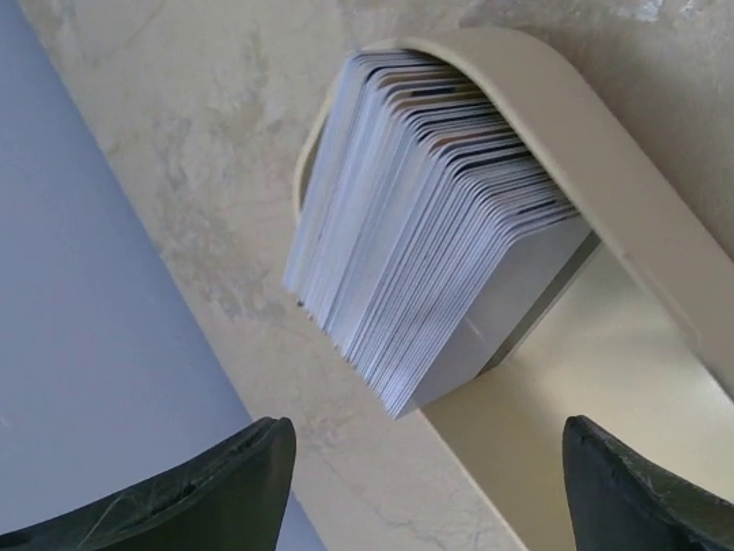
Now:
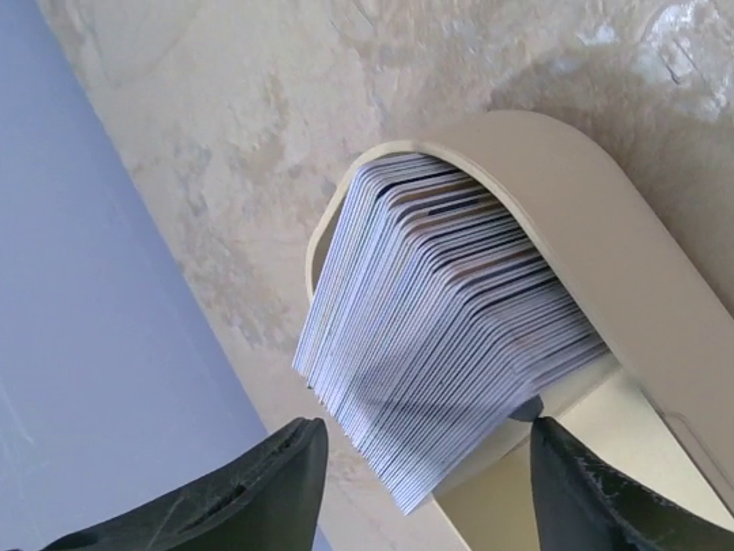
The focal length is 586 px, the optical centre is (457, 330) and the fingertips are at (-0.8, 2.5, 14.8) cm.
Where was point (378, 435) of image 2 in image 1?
[369, 331]
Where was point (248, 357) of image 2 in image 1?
[227, 331]
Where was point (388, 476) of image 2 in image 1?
[375, 380]
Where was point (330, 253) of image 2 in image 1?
[321, 153]
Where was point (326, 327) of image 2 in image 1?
[317, 230]
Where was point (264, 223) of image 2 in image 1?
[244, 186]
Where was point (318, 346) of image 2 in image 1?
[309, 254]
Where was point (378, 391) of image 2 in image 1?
[369, 281]
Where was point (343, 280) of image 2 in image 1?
[333, 175]
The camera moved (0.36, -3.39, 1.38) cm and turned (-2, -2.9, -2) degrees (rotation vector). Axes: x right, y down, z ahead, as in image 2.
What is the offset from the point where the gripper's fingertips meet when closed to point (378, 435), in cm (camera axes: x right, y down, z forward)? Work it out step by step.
Same point in image 1: (369, 331)
Lens distortion: small
With the camera's turn undone = (369, 331) rotated by (2, 2.9, 2) degrees = (399, 308)
Disparity in y = 308 − 435 = -127 px
Pixels from centre = 308 − 330 = -22 px
Depth = (focal length × move down − pixels from centre × move ahead) / disparity = (586 × (-3.39) − (-22) × 1.38) / (-127) = (-1986.54 − (-30.36)) / (-127) = -1956.18 / (-127) = 15.4 cm
Right of the camera = (x − centre x) × depth / focal length = (378 − 457) × 15.4 / 586 = -2.1 cm
Down from the camera = (y − centre y) × depth / focal length = (435 − 330) × 15.4 / 586 = 2.8 cm
From the fingertips = (right, down, depth) − fingertips = (-2.1, 2.8, 15.4) − (-0.8, 2.5, 14.8) = (-1.3, 0.3, 0.6) cm
If I closed now, would that point be between the fingertips? yes
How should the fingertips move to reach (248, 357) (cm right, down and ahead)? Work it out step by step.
Same point in image 1: (227, 331)
Lens distortion: small
With the camera's turn undone = (227, 331) rotated by (2, 2.9, 2) degrees = (261, 303)
Disparity in y = 303 − 357 = -54 px
Pixels from centre = 303 − 330 = -27 px
Depth = (focal length × move down − pixels from centre × move ahead) / disparity = (586 × (-3.39) − (-27) × 1.38) / (-54) = (-1986.54 − (-37.26)) / (-54) = -1949.28 / (-54) = 36.1 cm
Right of the camera = (x − centre x) × depth / focal length = (248 − 457) × 36.1 / 586 = -12.9 cm
Down from the camera = (y − centre y) × depth / focal length = (357 − 330) × 36.1 / 586 = 1.7 cm
From the fingertips = (right, down, depth) − fingertips = (-12.9, 1.7, 36.1) − (-0.8, 2.5, 14.8) = (-12.1, -0.8, 21.3) cm
If I closed now, would that point be between the fingertips? no
